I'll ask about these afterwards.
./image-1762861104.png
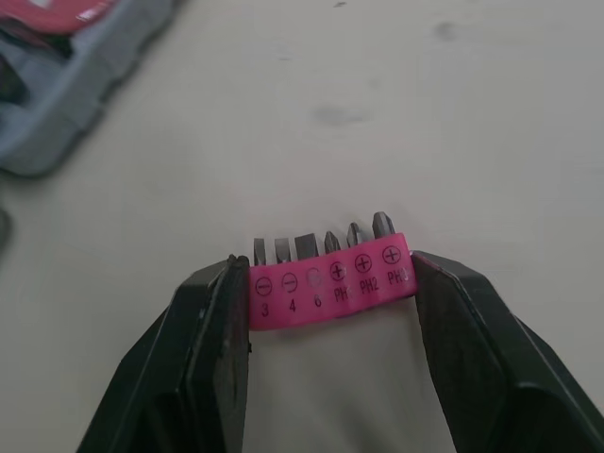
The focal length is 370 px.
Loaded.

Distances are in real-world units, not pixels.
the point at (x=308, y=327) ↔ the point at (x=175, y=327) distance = 2 inches
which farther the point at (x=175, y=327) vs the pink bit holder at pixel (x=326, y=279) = the pink bit holder at pixel (x=326, y=279)
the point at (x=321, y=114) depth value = 6 inches
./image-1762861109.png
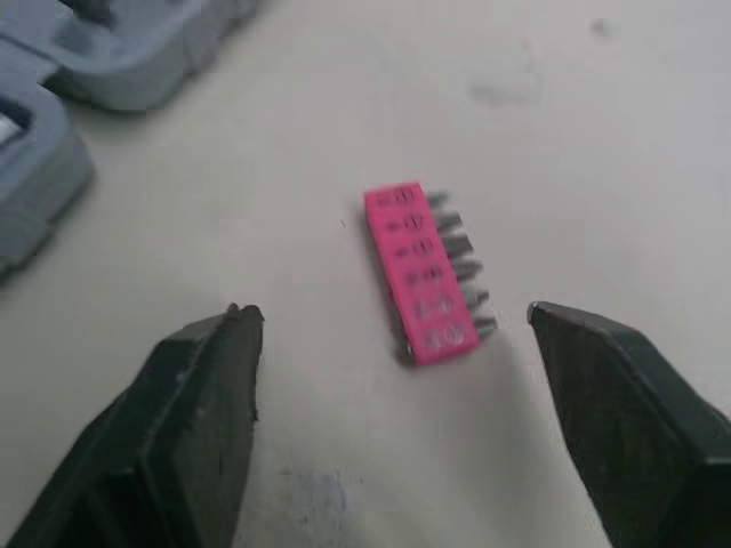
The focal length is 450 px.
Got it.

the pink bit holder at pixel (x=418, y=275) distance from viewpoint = 5 inches
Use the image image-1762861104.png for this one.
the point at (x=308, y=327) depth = 4 inches
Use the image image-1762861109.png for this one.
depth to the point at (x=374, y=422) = 4 inches
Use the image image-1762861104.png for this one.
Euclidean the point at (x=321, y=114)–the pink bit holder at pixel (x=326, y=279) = 3 inches
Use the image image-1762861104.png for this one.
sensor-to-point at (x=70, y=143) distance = 6 inches
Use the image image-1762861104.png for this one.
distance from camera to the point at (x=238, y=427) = 3 inches
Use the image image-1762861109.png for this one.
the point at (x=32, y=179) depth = 4 inches
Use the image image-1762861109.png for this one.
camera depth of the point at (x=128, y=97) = 5 inches
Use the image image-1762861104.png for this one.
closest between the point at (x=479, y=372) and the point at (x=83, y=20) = the point at (x=479, y=372)
